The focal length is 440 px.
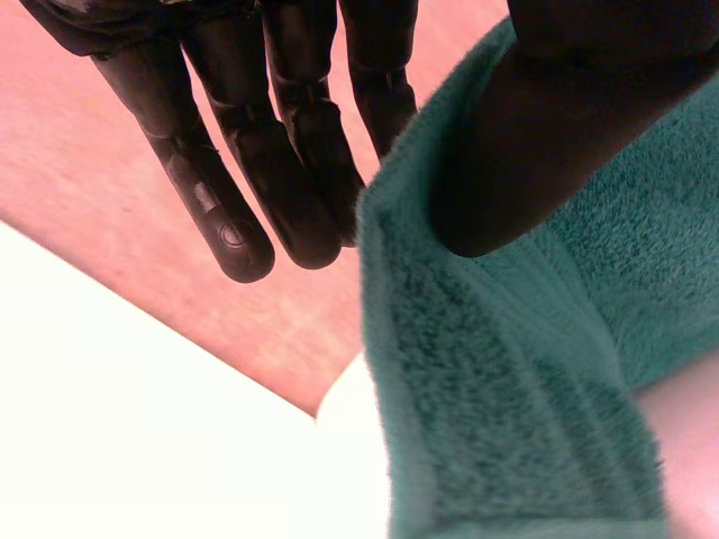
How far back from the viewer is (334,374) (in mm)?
842

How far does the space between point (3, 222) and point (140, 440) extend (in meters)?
0.42

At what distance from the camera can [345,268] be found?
0.80 meters

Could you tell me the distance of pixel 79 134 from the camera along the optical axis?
2.139 feet

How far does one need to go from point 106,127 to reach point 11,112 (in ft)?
0.40

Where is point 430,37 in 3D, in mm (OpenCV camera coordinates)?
(117, -392, 728)

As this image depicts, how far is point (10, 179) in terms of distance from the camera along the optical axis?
2.123 feet

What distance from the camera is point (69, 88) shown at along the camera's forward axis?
63.5 cm

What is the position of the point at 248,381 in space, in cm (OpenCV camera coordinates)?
(-19.6, 19.0, 77.4)

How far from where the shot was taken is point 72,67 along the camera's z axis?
2.066 feet

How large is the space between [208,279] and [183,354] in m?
0.13

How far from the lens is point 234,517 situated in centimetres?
48.2

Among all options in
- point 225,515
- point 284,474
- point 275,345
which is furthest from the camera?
point 275,345

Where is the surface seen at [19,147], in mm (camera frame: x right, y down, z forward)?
(-499, -184, 640)

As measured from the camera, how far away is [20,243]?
0.66 metres

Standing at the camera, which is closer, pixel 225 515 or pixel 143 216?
pixel 225 515

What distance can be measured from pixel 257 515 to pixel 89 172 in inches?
21.66

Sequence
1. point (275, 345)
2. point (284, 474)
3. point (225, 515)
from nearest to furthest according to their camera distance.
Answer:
1. point (225, 515)
2. point (284, 474)
3. point (275, 345)

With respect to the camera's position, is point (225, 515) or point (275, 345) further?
point (275, 345)

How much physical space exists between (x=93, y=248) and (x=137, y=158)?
0.16 meters

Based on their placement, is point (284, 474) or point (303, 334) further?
point (303, 334)

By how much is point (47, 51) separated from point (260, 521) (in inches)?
27.29

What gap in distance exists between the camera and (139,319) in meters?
0.70
